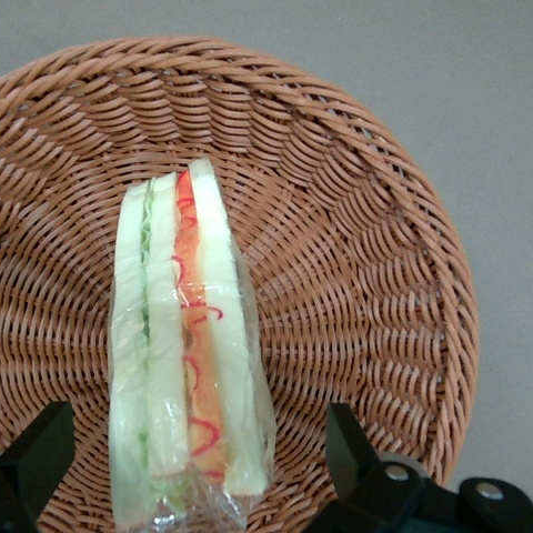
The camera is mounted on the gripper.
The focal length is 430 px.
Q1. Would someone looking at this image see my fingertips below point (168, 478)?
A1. no

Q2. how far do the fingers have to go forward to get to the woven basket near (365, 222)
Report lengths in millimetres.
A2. 66 mm

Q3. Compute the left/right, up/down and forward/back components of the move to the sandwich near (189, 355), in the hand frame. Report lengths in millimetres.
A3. 3 mm left, 29 mm up, 19 mm back

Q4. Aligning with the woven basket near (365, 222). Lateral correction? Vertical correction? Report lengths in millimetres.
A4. 79 mm right, 67 mm up

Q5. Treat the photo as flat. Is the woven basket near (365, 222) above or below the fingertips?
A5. above

